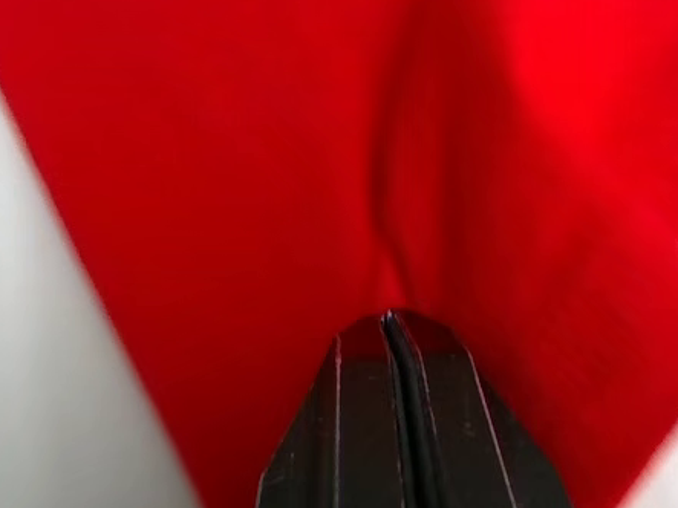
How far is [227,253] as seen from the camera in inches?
3.92

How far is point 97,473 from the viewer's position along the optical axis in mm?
93

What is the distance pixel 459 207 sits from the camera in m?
0.092

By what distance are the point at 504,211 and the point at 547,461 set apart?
0.039 metres

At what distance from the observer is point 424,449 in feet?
0.206

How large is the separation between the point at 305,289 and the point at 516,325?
3.4 cm

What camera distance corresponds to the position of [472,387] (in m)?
0.068

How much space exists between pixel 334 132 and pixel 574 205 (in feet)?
0.135

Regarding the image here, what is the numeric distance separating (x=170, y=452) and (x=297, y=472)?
3.8 centimetres

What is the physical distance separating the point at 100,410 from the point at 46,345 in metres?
0.016

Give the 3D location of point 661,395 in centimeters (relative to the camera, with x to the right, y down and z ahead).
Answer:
(4.0, 1.8, 7.3)

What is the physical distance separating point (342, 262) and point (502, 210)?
0.026m

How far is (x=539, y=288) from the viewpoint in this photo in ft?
0.270

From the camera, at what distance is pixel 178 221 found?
0.334 feet

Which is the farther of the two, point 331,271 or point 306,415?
point 331,271

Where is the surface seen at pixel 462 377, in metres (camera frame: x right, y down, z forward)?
(0.014, 0.014, 0.069)

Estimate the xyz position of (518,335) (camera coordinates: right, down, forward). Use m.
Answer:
(0.024, 0.011, 0.080)

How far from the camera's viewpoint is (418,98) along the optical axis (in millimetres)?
99

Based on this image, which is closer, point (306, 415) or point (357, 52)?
point (306, 415)

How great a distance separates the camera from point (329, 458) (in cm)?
6.1

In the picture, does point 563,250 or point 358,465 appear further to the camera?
point 563,250
